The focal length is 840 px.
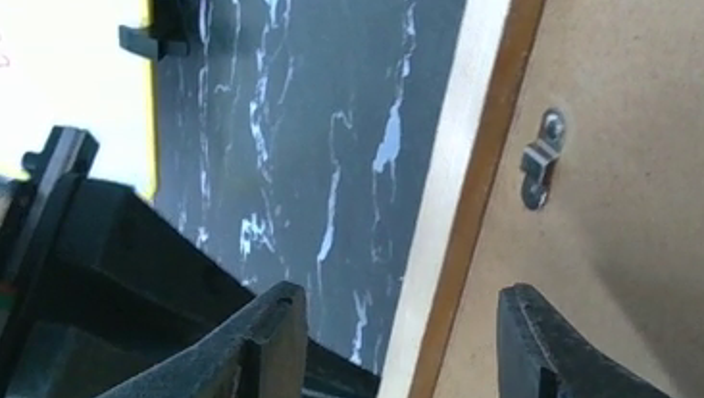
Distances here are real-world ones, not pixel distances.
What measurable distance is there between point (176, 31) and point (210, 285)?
0.29 m

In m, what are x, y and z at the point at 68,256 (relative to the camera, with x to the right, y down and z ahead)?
(-0.066, 0.014, 0.203)

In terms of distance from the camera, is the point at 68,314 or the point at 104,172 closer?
the point at 68,314

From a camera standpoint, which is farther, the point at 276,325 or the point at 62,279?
the point at 62,279

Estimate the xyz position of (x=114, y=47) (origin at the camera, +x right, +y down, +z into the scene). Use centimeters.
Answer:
(-13.7, -8.9, 50.5)

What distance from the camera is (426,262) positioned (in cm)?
20.5

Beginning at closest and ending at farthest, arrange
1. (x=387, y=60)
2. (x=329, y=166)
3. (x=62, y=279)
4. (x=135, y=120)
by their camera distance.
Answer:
1. (x=62, y=279)
2. (x=387, y=60)
3. (x=329, y=166)
4. (x=135, y=120)

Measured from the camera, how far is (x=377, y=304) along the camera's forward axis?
287 mm

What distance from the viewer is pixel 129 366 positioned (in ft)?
0.69

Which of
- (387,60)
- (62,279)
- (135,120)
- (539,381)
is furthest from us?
(135,120)

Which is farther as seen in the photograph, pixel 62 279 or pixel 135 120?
pixel 135 120

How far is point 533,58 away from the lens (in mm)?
166

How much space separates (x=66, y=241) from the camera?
0.20 meters

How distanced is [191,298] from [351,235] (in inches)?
3.49

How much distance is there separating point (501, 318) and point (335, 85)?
0.18 metres

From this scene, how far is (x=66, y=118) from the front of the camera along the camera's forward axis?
21.35 inches

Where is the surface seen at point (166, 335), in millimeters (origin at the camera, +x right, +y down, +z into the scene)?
(-48, 36, 226)

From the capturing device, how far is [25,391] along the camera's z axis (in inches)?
7.49

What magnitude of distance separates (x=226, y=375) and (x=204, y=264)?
0.13 meters

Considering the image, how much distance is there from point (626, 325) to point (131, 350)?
124 mm

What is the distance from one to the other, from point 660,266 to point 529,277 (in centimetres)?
4.2

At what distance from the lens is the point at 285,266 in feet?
1.25

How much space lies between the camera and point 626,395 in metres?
0.09
